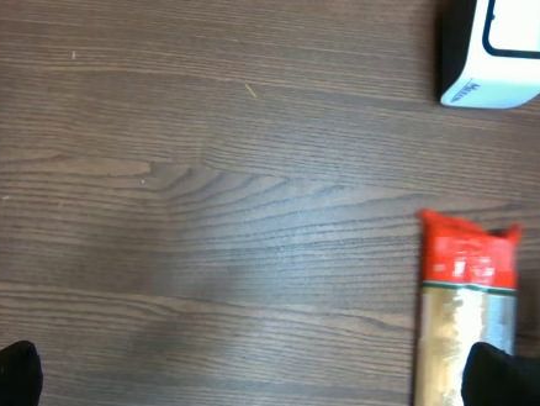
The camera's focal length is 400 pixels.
After a 200 millimeters push forward along its pointing axis, is the end effector still shy of the white barcode scanner seen at (504, 37)? -> yes
Would a move to the left bring the gripper in line with the white barcode scanner seen at (504, 37)? -> no
